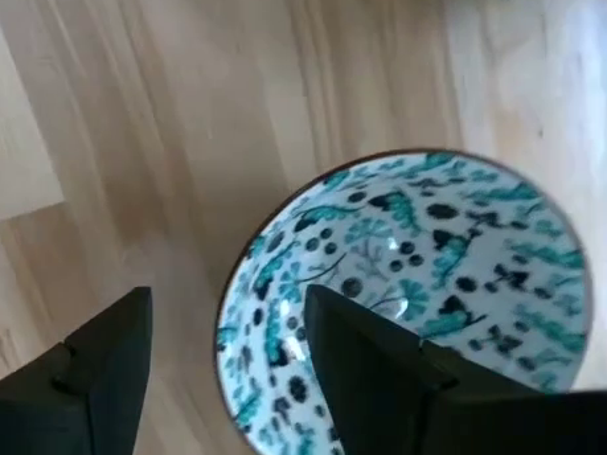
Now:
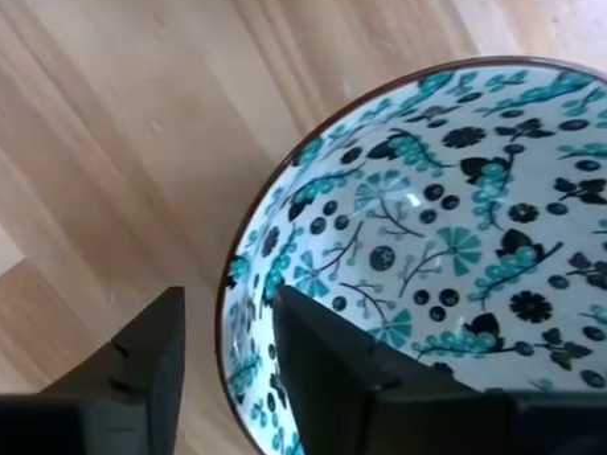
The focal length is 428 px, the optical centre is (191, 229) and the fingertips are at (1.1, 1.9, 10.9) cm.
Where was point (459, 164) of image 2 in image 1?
[432, 232]
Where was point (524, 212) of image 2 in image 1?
[467, 283]
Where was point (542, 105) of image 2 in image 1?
[503, 203]
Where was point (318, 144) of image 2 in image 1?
[345, 175]
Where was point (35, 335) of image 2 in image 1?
[49, 271]
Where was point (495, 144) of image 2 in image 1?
[463, 224]
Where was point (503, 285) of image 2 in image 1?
[437, 333]
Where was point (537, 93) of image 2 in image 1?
[502, 193]
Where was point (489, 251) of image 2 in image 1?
[433, 308]
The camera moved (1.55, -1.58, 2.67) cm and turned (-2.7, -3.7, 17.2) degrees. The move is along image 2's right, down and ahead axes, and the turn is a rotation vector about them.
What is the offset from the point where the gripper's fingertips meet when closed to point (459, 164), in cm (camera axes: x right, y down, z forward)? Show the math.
Match in image 1: (432, 232)
Lens distortion: small
With the camera's turn undone = (432, 232) rotated by (2.7, 3.7, -17.2) degrees = (457, 133)
Shift in y = 133 - 164 = -31 px
Pixels from centre = 133 - 229 = -96 px
Depth = (focal length * move down - pixels from centre * move ahead) / shift = (428 * (-1.58) - (-96) * 2.67) / (-31) = (-676.24 - (-256.32)) / (-31) = -419.92 / (-31) = 13.5 cm
Right of the camera = (x - centre x) * depth / focal length = (459 - 191) * 13.5 / 428 = 8.5 cm
Down from the camera = (y - centre y) * depth / focal length = (164 - 229) * 13.5 / 428 = -2.1 cm
From the fingertips = (right, down, depth) - fingertips = (8.5, -2.1, 13.5) - (1.1, 1.9, 10.9) = (7.4, -4.0, 2.6) cm
Between the fingers? no
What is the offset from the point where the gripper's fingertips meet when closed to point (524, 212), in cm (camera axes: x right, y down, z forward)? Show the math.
Match in image 1: (467, 283)
Lens distortion: small
With the camera's turn undone = (467, 283) rotated by (2.7, 3.7, -17.2) degrees = (508, 173)
Shift in y = 173 - 212 = -39 px
Pixels from centre = 173 - 229 = -56 px
Depth = (focal length * move down - pixels from centre * move ahead) / shift = (428 * (-1.58) - (-56) * 2.67) / (-39) = (-676.24 - (-149.52)) / (-39) = -526.72 / (-39) = 13.5 cm
Right of the camera = (x - centre x) * depth / focal length = (524 - 191) * 13.5 / 428 = 10.5 cm
Down from the camera = (y - centre y) * depth / focal length = (212 - 229) * 13.5 / 428 = -0.5 cm
From the fingertips = (right, down, depth) - fingertips = (10.5, -0.5, 13.5) - (1.1, 1.9, 10.9) = (9.4, -2.4, 2.6) cm
Between the fingers? no
